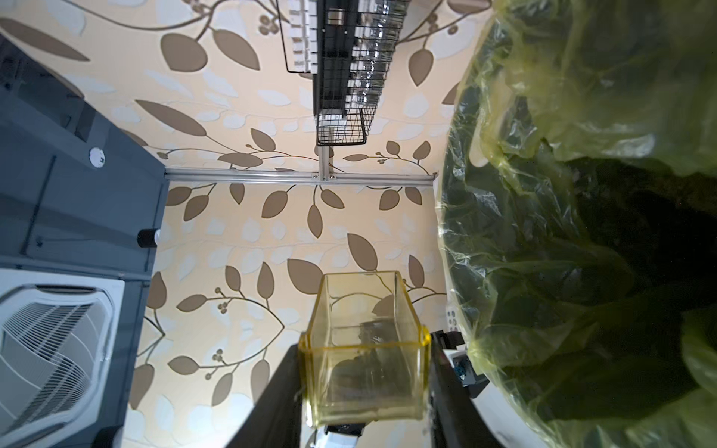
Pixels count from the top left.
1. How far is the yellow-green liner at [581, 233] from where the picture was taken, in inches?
About 8.2 in
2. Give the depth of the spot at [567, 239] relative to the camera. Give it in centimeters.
About 20.8 cm
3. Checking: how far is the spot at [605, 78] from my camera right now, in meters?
About 0.107 m
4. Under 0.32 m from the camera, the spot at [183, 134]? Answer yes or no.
No
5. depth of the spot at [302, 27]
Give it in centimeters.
About 25.9 cm
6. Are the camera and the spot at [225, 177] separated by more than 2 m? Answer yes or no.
No
